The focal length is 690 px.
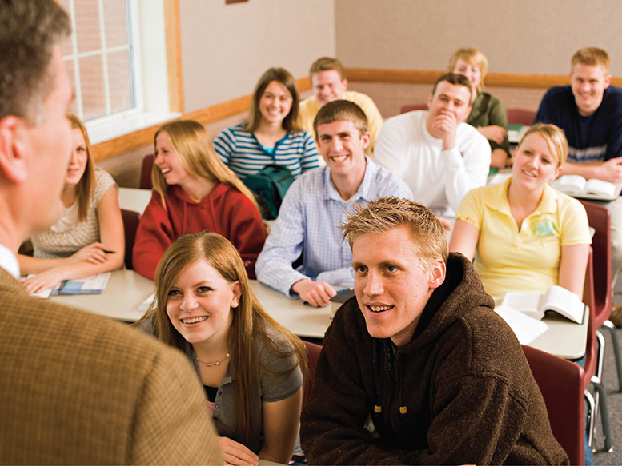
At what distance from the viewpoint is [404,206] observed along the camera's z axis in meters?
1.69

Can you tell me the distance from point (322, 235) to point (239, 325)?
1.09 m

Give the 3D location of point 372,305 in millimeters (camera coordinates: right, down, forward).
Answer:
(147, 174, 1641)

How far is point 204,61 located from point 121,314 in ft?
10.3

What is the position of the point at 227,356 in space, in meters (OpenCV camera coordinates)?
(-0.24, 0.35, 1.94)

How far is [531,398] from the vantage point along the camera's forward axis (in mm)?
1585

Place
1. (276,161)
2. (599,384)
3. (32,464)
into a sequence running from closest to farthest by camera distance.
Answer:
1. (32,464)
2. (599,384)
3. (276,161)

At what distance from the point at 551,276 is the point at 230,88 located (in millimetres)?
3588

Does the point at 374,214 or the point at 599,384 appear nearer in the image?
the point at 374,214

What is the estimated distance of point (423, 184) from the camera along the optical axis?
3761 mm

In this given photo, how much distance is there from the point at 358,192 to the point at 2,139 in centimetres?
240

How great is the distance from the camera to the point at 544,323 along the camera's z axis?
2330 millimetres

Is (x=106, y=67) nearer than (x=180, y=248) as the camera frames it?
No

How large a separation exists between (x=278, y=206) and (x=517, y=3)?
14.3ft

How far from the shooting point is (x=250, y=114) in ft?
13.9

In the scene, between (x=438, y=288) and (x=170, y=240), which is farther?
(x=170, y=240)

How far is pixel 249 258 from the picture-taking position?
3.04m

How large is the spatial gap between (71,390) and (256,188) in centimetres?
320

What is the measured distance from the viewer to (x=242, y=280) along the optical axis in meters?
1.97

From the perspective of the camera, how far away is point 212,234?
2007 mm

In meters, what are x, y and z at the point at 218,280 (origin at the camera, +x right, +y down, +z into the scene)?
(-0.26, 0.13, 1.92)

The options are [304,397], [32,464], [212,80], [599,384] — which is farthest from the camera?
[212,80]

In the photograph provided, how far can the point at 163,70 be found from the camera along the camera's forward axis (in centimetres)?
480
